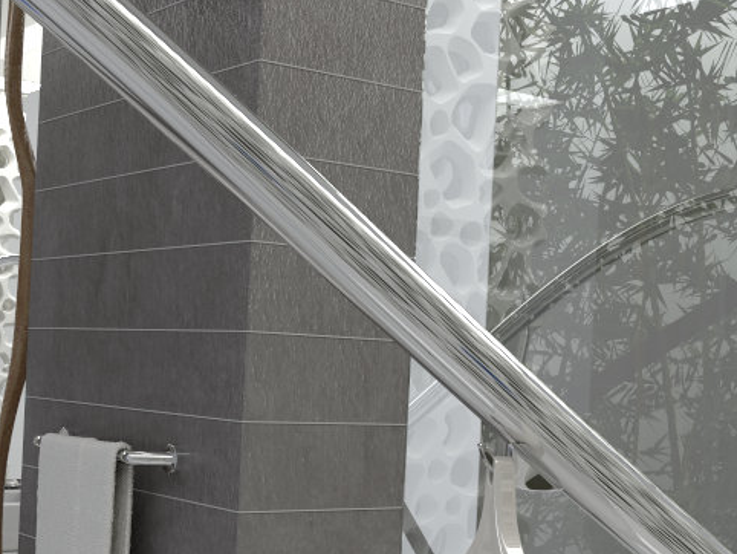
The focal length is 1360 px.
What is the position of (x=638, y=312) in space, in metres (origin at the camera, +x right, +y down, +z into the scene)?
(0.49, 0.07, 2.51)

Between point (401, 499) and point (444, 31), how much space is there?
0.76 meters

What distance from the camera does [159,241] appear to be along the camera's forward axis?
2.22m

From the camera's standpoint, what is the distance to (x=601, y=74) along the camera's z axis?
246 centimetres

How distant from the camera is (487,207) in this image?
2286 mm

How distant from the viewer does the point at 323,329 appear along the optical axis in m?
2.07

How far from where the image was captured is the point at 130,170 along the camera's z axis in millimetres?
2321

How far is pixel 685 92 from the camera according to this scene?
260 centimetres

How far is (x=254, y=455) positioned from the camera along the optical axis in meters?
1.99

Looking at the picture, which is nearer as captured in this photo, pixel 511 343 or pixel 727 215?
pixel 511 343

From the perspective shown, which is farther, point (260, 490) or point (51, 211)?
point (51, 211)

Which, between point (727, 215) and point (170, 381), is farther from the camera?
point (727, 215)

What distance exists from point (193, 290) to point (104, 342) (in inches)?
12.3

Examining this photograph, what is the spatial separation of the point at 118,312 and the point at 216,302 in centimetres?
32

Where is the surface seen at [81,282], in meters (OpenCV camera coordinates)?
(-0.52, 0.01, 2.45)

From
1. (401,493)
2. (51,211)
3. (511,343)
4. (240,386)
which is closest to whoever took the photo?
(240,386)

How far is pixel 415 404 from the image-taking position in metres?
2.18

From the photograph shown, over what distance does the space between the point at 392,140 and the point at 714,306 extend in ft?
2.74

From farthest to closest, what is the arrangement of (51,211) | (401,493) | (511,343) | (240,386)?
(51,211) → (511,343) → (401,493) → (240,386)

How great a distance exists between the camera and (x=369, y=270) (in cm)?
108

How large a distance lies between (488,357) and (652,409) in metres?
1.48

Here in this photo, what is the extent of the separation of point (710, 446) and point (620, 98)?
69 cm

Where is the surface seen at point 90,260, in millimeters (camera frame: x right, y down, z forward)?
(-498, -29, 2420)
